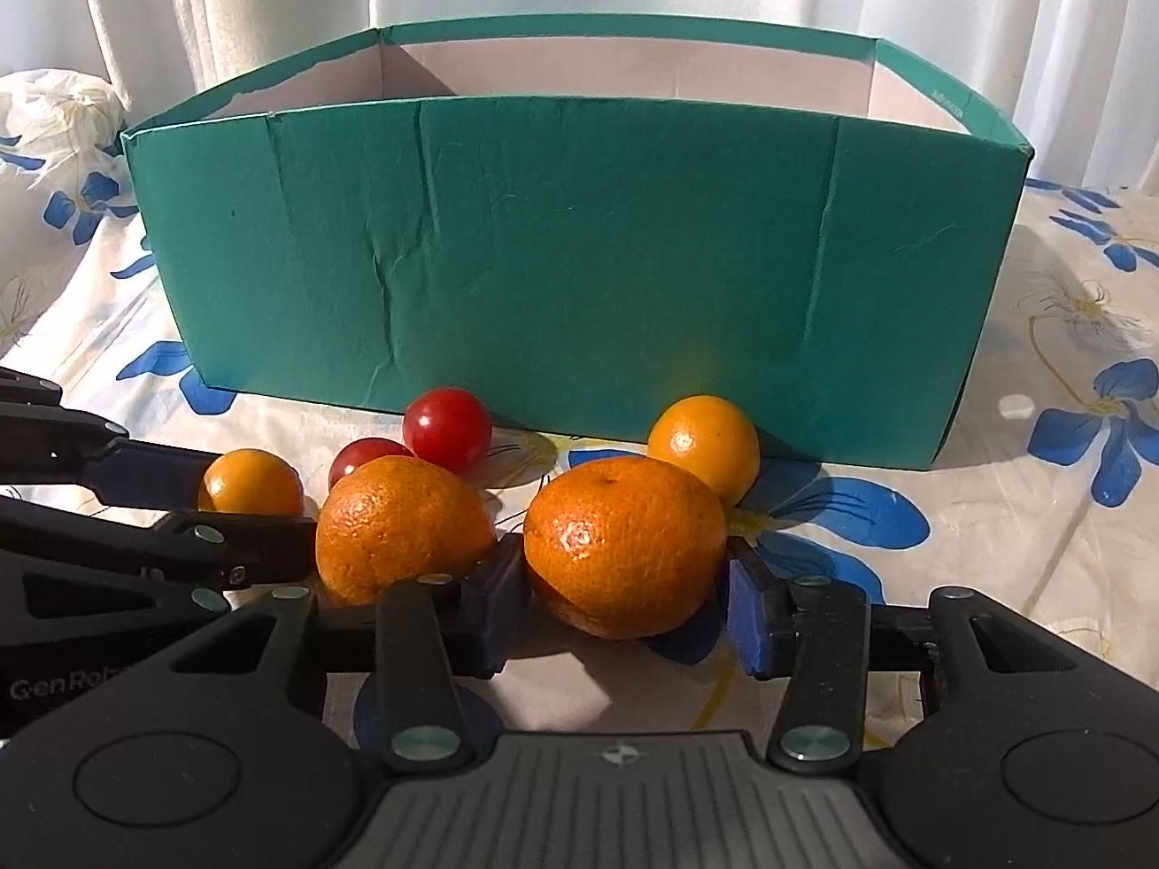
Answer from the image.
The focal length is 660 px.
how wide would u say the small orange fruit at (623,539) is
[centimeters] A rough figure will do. approx. 4 centimetres
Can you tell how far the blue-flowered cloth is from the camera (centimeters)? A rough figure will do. approx. 19 centimetres
